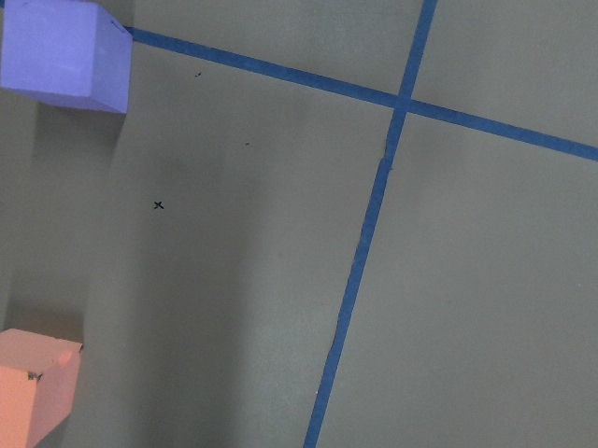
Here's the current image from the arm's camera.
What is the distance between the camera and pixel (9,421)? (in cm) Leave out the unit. 28.9
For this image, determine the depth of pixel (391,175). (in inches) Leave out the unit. 13.5
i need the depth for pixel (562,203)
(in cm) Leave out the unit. 34.5
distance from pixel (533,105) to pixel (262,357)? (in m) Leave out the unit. 0.296
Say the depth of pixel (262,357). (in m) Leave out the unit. 0.353
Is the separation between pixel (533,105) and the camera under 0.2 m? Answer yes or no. no
